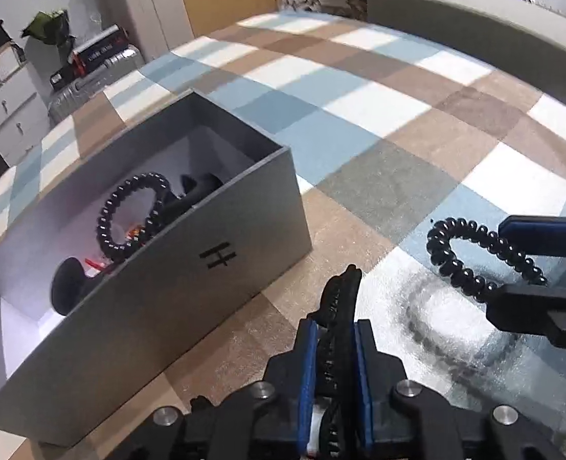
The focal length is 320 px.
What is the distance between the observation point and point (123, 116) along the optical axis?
32.4cm

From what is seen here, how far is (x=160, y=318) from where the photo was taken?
0.376 ft

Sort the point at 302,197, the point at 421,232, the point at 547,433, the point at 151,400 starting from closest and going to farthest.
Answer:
the point at 547,433
the point at 151,400
the point at 421,232
the point at 302,197

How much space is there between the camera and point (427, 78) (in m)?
0.25

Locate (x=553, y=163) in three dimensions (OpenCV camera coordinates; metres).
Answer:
(0.190, -0.053, 0.161)

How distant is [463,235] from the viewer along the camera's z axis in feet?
0.37

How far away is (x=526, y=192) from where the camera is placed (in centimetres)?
15.1

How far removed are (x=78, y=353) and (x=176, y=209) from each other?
71mm

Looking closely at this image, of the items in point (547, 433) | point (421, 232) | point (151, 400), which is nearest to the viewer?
point (547, 433)

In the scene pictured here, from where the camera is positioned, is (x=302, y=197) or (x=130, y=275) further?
(x=302, y=197)

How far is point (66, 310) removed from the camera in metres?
0.12

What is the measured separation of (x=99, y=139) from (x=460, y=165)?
0.35 meters

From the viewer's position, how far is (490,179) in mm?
162

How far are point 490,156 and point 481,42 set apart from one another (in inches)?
9.89

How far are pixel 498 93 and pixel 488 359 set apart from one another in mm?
246

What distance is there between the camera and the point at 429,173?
174mm

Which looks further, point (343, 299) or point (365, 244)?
point (365, 244)

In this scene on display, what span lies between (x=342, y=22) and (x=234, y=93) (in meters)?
0.24

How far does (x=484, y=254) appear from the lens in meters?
0.13

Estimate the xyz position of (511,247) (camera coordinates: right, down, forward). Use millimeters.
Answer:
(95, 6, 107)

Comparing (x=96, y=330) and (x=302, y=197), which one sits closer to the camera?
(x=96, y=330)

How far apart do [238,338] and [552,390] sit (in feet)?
0.48

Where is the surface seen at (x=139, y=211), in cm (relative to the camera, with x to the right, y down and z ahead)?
(-9.2, -1.3, 18.6)
